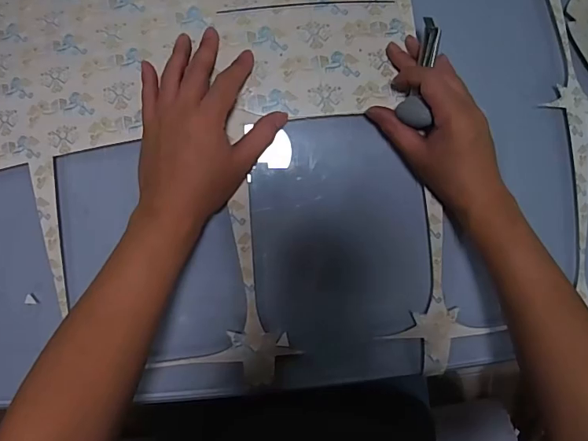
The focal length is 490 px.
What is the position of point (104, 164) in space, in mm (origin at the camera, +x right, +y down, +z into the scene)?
(-179, -58, 439)

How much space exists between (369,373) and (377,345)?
31 millimetres

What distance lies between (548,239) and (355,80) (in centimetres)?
26.4

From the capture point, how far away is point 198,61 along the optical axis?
1.318 ft

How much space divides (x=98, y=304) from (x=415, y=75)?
312 mm

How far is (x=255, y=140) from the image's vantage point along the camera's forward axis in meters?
0.417

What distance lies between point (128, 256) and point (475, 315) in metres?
0.341

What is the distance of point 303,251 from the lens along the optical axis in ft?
1.472

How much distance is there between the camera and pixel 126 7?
417 mm

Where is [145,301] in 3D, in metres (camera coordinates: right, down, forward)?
(-0.111, 0.059, 0.346)

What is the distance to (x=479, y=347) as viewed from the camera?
47.0 cm

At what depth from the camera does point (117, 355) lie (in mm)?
311

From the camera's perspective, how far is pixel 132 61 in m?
0.421

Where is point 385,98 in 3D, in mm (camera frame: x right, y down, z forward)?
(87, -116, 441)

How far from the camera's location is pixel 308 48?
1.420ft

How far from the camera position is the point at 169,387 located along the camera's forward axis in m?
0.452

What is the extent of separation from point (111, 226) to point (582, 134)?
1.662ft
